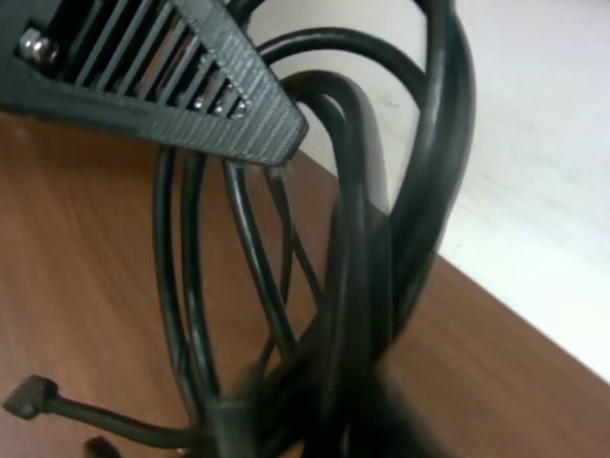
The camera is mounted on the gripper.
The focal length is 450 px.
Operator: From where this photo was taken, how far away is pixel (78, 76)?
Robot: That's 108 mm.
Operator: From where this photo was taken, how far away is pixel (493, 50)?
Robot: That's 512 mm.
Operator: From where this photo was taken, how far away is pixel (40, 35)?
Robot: That's 103 mm.
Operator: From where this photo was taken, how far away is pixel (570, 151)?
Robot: That's 474 mm.
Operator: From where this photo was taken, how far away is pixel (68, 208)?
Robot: That's 647 mm.
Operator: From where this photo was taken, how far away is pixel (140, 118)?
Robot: That's 110 mm.
